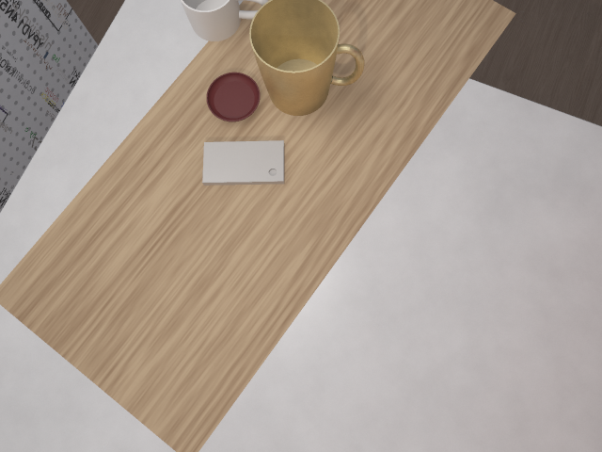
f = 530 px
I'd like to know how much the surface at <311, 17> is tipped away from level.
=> approximately 86 deg
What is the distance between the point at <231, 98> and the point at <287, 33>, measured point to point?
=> approximately 0.11 metres
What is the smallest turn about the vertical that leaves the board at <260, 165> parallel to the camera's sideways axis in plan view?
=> approximately 0 deg
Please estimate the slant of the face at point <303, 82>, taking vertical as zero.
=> approximately 4 deg
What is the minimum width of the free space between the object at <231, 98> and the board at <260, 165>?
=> approximately 0.03 metres
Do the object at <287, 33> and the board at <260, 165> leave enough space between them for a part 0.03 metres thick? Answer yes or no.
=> yes
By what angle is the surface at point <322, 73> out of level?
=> approximately 86 deg
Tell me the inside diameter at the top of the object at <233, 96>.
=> approximately 0.06 metres
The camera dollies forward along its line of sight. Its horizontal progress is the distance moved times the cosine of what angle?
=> approximately 76 deg
